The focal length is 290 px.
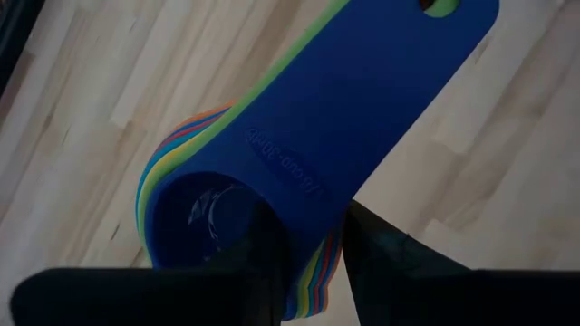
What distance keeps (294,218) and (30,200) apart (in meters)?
0.433

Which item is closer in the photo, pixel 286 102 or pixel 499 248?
pixel 286 102

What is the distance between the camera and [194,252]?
0.383ft

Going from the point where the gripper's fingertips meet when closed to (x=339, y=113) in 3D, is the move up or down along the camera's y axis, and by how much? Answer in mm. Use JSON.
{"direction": "up", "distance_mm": 33}

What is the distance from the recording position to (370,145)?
80 mm

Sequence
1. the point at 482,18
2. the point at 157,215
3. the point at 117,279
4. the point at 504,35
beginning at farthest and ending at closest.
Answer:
1. the point at 504,35
2. the point at 157,215
3. the point at 482,18
4. the point at 117,279

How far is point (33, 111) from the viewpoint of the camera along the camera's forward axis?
357 millimetres

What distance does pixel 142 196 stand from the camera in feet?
0.348

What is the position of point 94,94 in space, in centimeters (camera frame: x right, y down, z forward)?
(-23.9, -8.7, 35.2)

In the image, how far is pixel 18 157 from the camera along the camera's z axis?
0.362 m

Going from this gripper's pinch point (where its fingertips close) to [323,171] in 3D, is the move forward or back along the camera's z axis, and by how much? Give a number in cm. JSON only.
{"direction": "back", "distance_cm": 2.7}

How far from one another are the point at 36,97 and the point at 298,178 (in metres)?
0.426

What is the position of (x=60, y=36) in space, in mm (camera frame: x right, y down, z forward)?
(-279, -156, 349)

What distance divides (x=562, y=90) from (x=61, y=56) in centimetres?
58.4

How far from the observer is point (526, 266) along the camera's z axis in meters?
0.340

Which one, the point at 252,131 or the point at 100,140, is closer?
the point at 252,131

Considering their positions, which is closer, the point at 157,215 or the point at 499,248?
the point at 157,215

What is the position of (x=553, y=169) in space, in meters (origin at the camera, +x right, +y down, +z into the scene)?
(0.298, 0.004, 0.331)

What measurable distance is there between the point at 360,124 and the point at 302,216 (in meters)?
0.031

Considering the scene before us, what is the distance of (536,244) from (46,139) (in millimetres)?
601

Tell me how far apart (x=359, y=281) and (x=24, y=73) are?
0.463 metres

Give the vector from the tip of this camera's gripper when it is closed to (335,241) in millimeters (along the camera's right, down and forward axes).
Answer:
(5, 7, -7)

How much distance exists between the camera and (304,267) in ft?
0.288

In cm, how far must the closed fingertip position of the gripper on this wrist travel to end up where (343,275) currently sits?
27.2

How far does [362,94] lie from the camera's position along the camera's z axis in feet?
0.256

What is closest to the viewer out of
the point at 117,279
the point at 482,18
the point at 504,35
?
the point at 117,279

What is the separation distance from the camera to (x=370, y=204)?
1.128 ft
